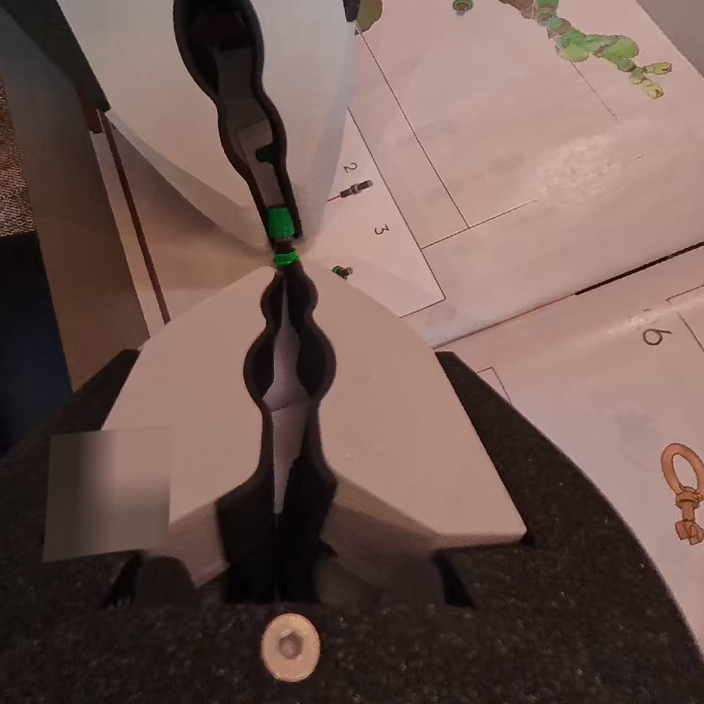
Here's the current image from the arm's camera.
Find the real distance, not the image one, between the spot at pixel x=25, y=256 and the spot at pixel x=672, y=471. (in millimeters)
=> 352 mm.
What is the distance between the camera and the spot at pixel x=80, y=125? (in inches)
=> 6.1 in.
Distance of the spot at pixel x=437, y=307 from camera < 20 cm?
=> Yep.
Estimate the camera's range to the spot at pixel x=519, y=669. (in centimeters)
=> 5.3 cm.
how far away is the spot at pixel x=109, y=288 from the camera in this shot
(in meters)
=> 0.145 m.
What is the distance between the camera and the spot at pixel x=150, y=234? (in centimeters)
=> 14.7 cm.
